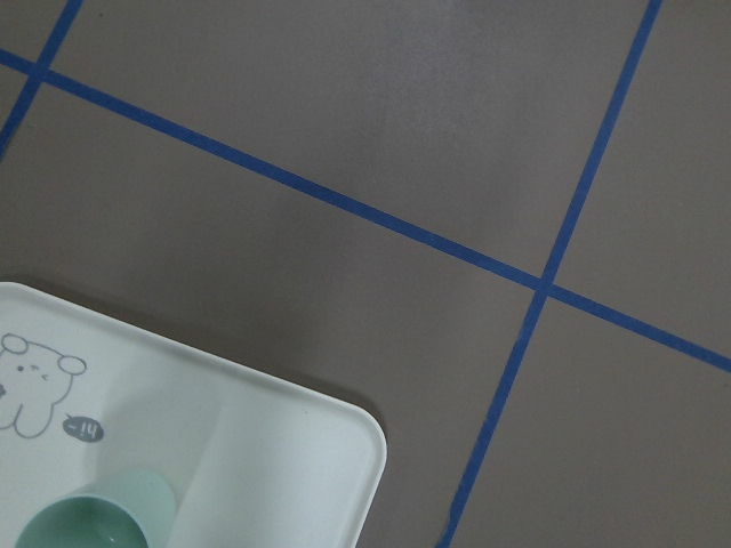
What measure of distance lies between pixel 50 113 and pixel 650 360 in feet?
1.575

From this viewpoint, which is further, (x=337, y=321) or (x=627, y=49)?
(x=627, y=49)

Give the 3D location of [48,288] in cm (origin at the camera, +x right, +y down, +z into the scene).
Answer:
(-22.2, 1.1, 36.9)

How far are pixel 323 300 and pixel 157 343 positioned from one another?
120 mm

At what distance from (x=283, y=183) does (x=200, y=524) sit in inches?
9.80

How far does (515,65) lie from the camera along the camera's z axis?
407 mm

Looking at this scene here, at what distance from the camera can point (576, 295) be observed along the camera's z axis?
40.2 cm

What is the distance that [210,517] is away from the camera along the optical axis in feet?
1.209

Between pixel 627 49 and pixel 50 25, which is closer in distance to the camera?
pixel 50 25

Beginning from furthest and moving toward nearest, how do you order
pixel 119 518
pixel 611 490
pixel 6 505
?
1. pixel 611 490
2. pixel 6 505
3. pixel 119 518

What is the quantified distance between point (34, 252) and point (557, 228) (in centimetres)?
38.1

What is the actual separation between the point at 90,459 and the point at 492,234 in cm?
32.9

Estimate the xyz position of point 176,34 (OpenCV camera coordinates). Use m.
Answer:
(-0.139, -0.174, 0.386)

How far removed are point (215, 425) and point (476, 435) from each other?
0.190m

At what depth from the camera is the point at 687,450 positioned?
40.4cm

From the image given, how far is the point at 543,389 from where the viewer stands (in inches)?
15.59

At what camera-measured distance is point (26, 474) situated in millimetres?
360

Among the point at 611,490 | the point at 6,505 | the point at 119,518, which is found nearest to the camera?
the point at 119,518

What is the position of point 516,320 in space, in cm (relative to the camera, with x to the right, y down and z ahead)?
(11.4, 3.6, 39.7)

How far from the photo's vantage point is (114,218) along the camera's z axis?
0.375m

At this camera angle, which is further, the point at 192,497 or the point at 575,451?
the point at 575,451

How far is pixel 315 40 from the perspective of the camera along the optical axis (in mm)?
394

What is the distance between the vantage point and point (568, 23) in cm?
41.2
